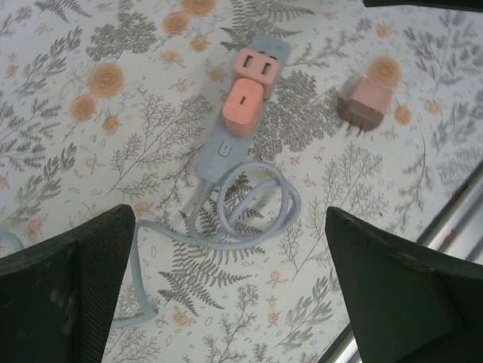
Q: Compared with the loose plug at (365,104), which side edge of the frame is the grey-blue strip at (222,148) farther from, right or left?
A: right
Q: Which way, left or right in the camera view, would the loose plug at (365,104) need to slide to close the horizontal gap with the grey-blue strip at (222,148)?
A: left
